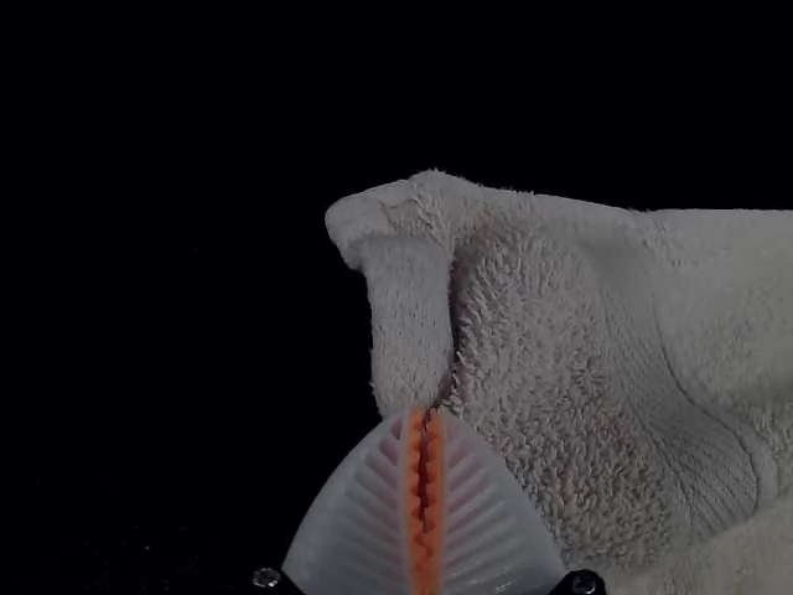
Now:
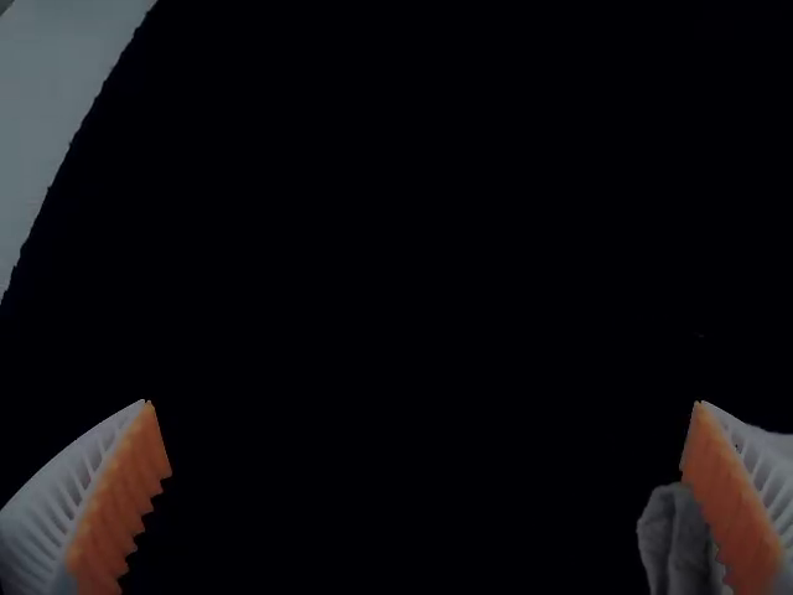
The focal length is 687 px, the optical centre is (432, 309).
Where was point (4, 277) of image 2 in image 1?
out of view
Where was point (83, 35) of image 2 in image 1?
out of view
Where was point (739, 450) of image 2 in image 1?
on the gripper
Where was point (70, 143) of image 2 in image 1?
out of view
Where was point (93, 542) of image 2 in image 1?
on the gripper
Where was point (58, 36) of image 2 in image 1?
out of view
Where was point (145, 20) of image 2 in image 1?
out of view
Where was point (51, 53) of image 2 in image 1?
out of view
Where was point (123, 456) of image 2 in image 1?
on the gripper
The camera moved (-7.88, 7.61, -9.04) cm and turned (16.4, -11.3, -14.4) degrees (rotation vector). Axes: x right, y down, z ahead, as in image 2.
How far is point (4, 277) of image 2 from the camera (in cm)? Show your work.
In image 1: out of view, so can't triangulate
Depth ≈ 27.9 cm
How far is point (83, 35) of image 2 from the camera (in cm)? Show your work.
In image 1: out of view, so can't triangulate
Depth ≈ 41.7 cm
